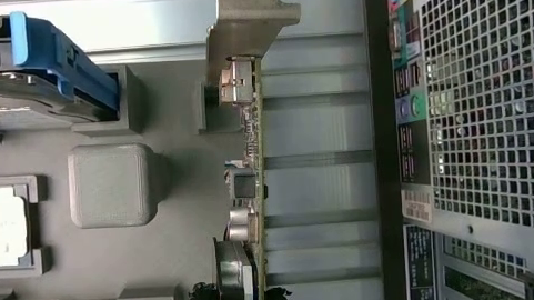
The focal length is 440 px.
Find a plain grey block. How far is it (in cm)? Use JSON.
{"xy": [116, 192], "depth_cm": 15.1}
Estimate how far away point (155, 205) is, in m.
0.16
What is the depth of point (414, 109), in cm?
25.5
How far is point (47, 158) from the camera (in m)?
0.29
